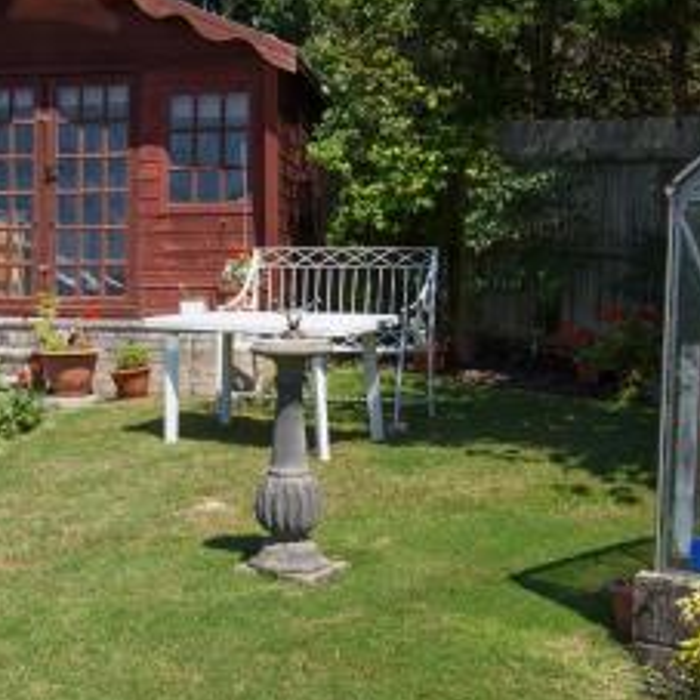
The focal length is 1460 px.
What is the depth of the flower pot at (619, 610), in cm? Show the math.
Endpoints: (621, 577), (623, 641)
Actual size: about 27.7 cm
Size in pixels = sqrt((623 - 621)^2 + (641 - 577)^2) = 64 px
Distance = focal length * actual size / size in pixels = 1460 * 27.7 / 64 = 631.9 cm
